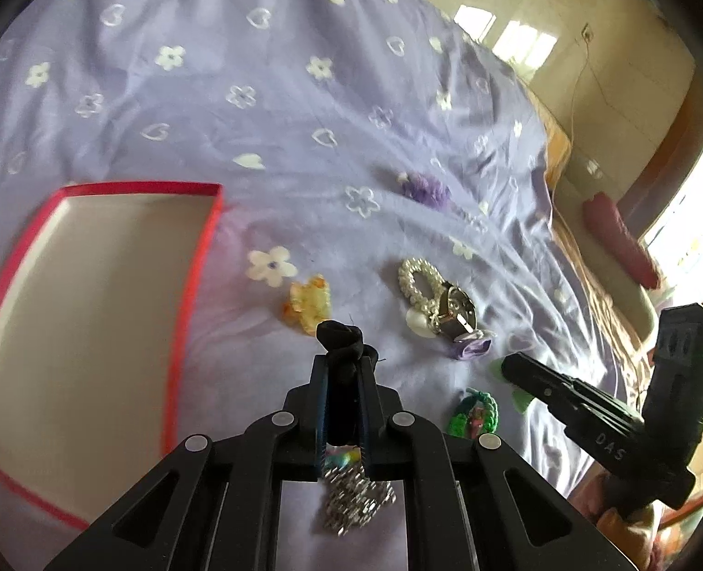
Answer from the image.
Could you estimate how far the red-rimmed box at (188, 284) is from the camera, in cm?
16.4 cm.

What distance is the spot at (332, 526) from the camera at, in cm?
12.6 cm.

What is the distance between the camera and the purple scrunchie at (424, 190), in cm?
38.0 cm.

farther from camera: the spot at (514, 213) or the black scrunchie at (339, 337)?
The spot at (514, 213).

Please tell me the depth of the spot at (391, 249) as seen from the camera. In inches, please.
12.0 in.

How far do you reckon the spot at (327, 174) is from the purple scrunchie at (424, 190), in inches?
5.6 in.

